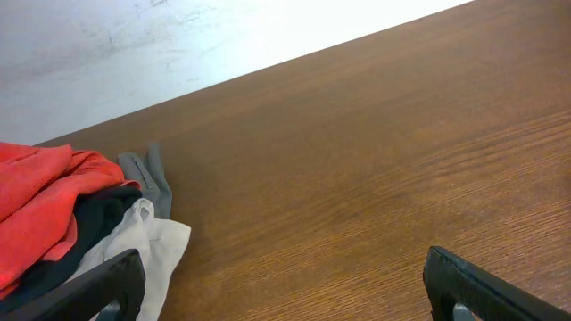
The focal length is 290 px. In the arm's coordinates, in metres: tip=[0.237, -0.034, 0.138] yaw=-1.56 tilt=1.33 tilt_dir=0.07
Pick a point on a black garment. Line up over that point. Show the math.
Black garment: pixel (100, 209)
Spot straight below the gripper: below the image
Offset right in the image ≈ -0.172 m
Offset up in the image ≈ 0.102 m
Image right, in the arm's axes = (cos(yaw), sin(yaw)) = (cos(-1.56), sin(-1.56)) = (0.011, -1.000)
Image up, in the arm's axes = (-sin(yaw), cos(yaw)) = (1.000, 0.011)
Move = offset right × image right + offset up × image up = -0.172 × (0.011, -1.000) + 0.102 × (1.000, 0.011) = (0.100, 0.173) m
New position = tip + move = (0.237, -0.034) + (0.100, 0.173) = (0.337, 0.139) m
Length of the move = √(0.100² + 0.173²) = 0.200 m
Lined up already (within 0.02 m)? 0.200 ≥ 0.02, so no
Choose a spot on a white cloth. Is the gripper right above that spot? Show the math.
White cloth: pixel (145, 233)
Spot straight below the gripper: below the image
Offset right in the image ≈ -0.152 m
Offset up in the image ≈ 0.103 m
Image right, in the arm's axes = (cos(yaw), sin(yaw)) = (cos(-1.56), sin(-1.56)) = (0.011, -1.000)
Image up, in the arm's axes = (-sin(yaw), cos(yaw)) = (1.000, 0.011)
Move = offset right × image right + offset up × image up = -0.152 × (0.011, -1.000) + 0.103 × (1.000, 0.011) = (0.101, 0.153) m
New position = tip + move = (0.237, -0.034) + (0.101, 0.153) = (0.338, 0.119) m
Length of the move = √(0.101² + 0.153²) = 0.183 m
Lined up (within 0.02 m)? 0.183 ≥ 0.02, so no
